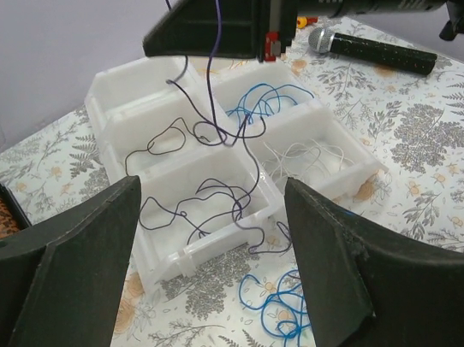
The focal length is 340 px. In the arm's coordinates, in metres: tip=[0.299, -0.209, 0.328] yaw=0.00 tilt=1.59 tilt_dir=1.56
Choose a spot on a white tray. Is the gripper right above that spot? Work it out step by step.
White tray: at (135, 115)
Spot straight below the gripper: (233, 336)
Offset right in the picture ≈ -0.135 m
Offset up in the picture ≈ 0.280 m
Picture right, in the arm's axes = (cos(yaw), sin(yaw)) = (cos(0.00), sin(0.00)) = (1.000, 0.000)
Picture up, in the arm's axes = (-sin(yaw), cos(yaw)) = (0.000, 1.000)
Move = offset right × picture right + offset up × picture up = -0.135 × (1.000, 0.000) + 0.280 × (0.000, 1.000) = (-0.135, 0.280) m
New position = tip + move = (0.299, -0.209) + (-0.135, 0.280) = (0.164, 0.071) m
Distance to move = √((-0.135)² + 0.280²) = 0.311 m
Lined up (within 0.02 m)? 0.311 ≥ 0.02, so no
